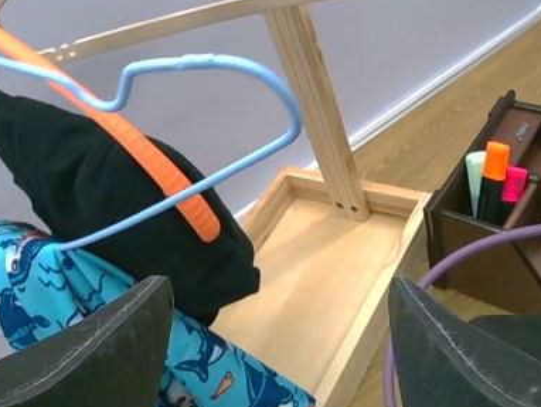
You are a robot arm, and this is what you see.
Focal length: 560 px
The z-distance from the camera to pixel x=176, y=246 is 36.3 cm.
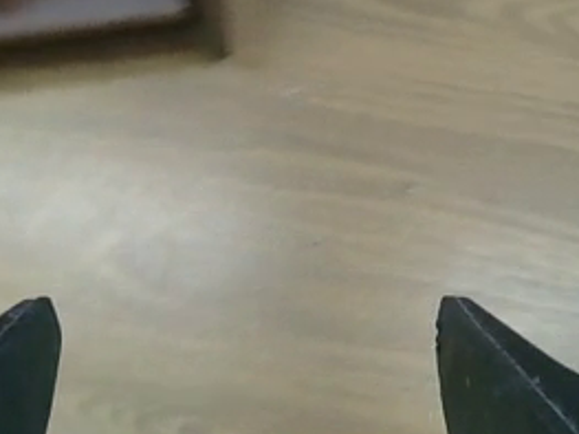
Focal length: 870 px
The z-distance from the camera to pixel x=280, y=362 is 37.1 cm.
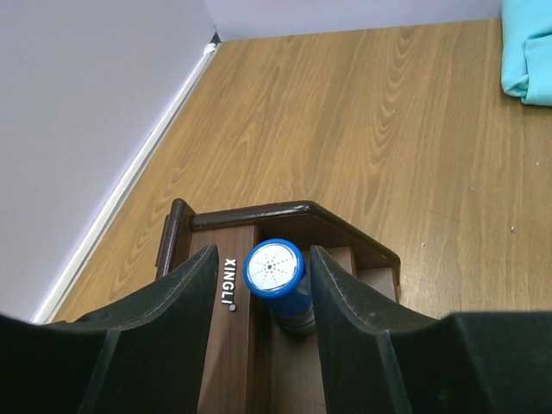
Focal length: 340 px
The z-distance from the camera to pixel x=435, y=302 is 25.7 cm.
